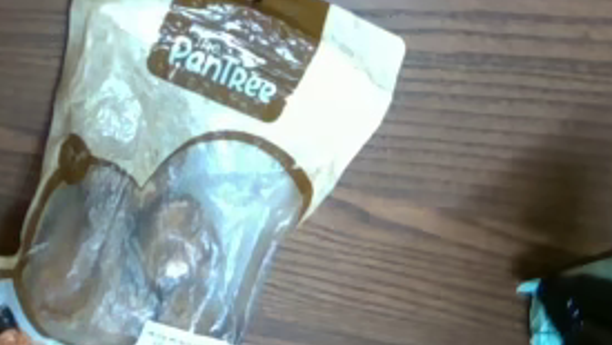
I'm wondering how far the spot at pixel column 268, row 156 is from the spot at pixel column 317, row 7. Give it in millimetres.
75
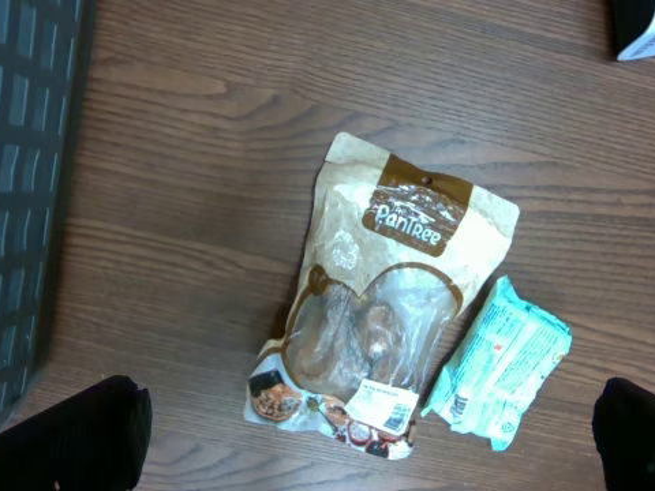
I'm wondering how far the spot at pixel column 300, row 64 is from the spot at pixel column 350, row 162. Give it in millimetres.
83
